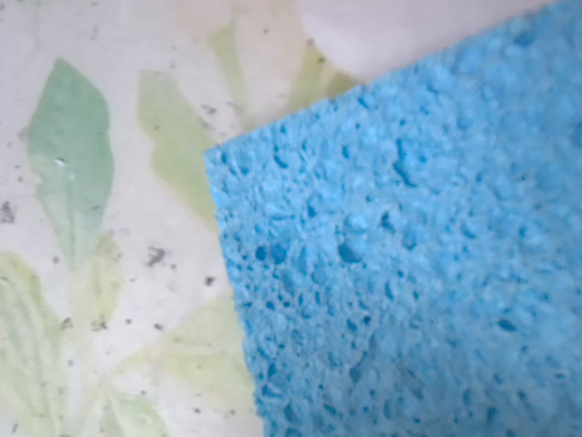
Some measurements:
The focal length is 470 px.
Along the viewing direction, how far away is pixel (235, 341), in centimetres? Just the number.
11.6

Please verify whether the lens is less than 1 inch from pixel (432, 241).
no

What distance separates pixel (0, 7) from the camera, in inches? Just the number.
6.4

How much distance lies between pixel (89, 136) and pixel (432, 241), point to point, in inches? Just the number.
4.0

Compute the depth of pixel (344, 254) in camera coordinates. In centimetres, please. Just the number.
9.5

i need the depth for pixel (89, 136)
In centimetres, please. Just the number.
14.3

